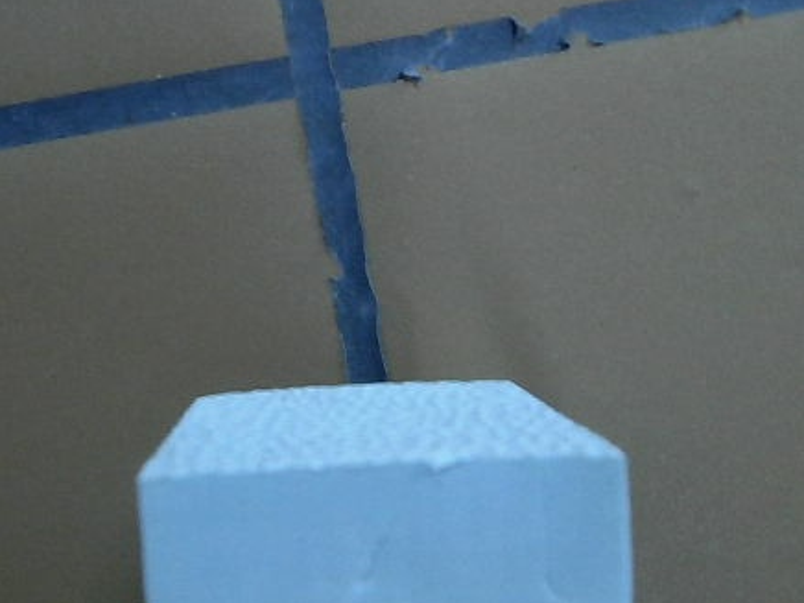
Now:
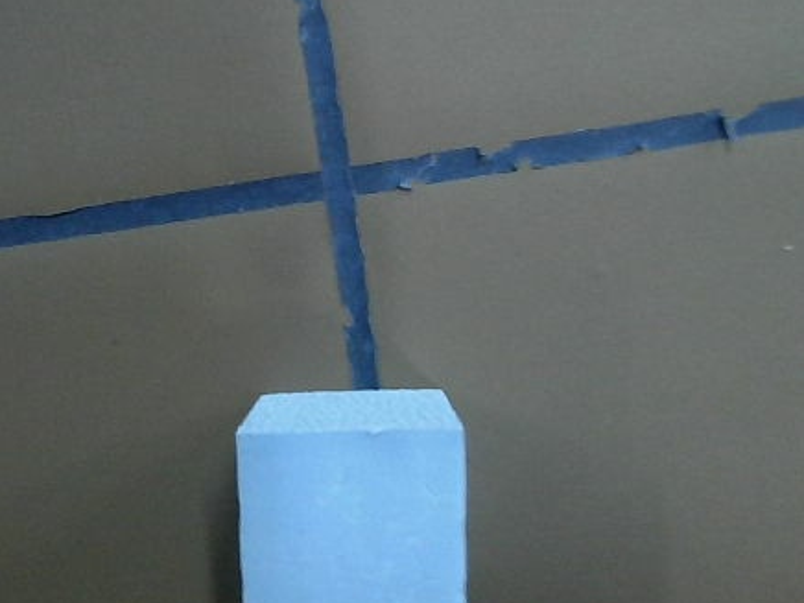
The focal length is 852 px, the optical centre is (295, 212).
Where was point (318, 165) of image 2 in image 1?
[285, 47]
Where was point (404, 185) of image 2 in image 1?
[410, 73]
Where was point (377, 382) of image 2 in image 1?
[383, 365]
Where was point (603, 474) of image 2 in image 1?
[711, 481]
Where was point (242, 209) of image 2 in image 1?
[175, 114]
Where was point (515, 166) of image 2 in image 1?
[566, 44]
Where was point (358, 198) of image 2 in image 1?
[344, 93]
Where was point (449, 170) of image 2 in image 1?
[472, 51]
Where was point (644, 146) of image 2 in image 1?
[744, 11]
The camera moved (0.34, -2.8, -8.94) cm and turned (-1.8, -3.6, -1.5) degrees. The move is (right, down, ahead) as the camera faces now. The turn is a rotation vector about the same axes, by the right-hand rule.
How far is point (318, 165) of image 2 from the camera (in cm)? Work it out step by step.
In image 1: (285, 47)
Lens distortion: small
Corrected for the turn = (285, 47) rotated by (1.8, 3.6, 1.5) degrees = (343, 19)
Shift in y = 19 - 165 = -146 px
Pixels from centre = 19 - 212 = -193 px
Depth = (focal length * move down - pixels from centre * move ahead) / shift = (852 * (-2.8) - (-193) * (-8.94)) / (-146) = (-2385.6 - 1725.42) / (-146) = -4111.02 / (-146) = 28.2 cm
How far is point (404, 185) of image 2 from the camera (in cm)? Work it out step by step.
In image 1: (410, 73)
Lens distortion: small
Corrected for the turn = (410, 73) rotated by (1.8, 3.6, 1.5) degrees = (470, 48)
Shift in y = 48 - 185 = -137 px
Pixels from centre = 48 - 212 = -164 px
Depth = (focal length * move down - pixels from centre * move ahead) / shift = (852 * (-2.8) - (-164) * (-8.94)) / (-137) = (-2385.6 - 1466.16) / (-137) = -3851.76 / (-137) = 28.1 cm
